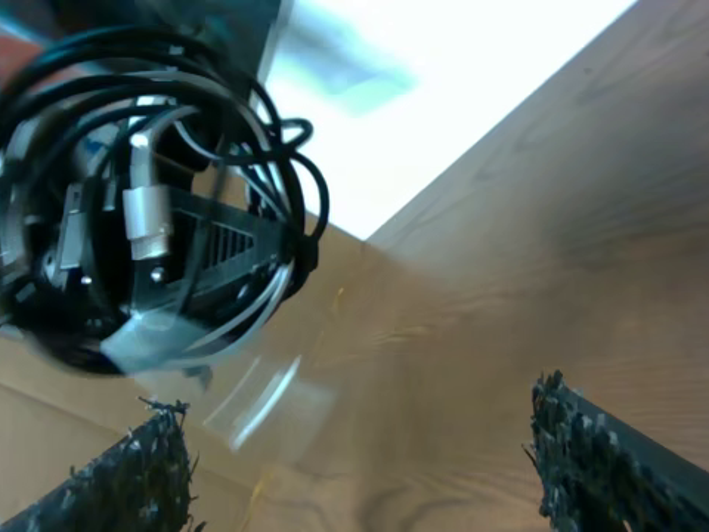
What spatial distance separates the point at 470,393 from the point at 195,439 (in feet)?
2.23

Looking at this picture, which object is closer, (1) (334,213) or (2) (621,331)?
(2) (621,331)

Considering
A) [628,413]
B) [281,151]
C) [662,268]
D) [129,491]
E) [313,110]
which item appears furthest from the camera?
[313,110]

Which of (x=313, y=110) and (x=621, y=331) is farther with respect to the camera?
(x=313, y=110)

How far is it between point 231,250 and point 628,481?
0.18m

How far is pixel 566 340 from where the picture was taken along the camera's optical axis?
368 millimetres

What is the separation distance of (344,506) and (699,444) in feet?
1.40

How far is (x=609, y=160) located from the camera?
1.404 ft

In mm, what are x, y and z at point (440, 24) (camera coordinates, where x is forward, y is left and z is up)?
(635, -114, 321)

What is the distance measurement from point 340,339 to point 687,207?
0.70 meters

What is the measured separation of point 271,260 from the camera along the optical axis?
8.08 inches

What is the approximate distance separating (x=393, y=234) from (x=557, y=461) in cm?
90.2

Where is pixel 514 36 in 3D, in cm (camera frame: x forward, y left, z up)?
(61.2, -20.4, 29.3)

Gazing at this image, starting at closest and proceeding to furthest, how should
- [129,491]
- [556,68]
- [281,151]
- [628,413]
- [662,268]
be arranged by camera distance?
[129,491]
[281,151]
[628,413]
[662,268]
[556,68]

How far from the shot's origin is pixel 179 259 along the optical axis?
218 mm

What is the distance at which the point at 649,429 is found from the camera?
0.890ft

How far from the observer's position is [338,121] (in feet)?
2.85

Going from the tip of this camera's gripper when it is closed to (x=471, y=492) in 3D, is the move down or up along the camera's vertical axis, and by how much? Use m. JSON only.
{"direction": "down", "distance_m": 0.145}

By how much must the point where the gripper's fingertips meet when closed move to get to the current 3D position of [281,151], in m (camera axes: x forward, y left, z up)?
(0.105, 0.028, 0.082)

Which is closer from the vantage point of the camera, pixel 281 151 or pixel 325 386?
pixel 281 151

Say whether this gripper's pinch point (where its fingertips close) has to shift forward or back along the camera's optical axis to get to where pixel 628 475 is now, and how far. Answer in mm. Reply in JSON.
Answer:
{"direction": "back", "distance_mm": 31}

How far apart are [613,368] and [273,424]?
2.604ft

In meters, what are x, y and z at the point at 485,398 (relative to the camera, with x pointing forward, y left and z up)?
(0.424, -0.115, -0.116)

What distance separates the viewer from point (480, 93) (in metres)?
0.70

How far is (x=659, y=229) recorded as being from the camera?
1.100ft

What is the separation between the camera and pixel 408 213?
0.94 m

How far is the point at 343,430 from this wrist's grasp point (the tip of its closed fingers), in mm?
633
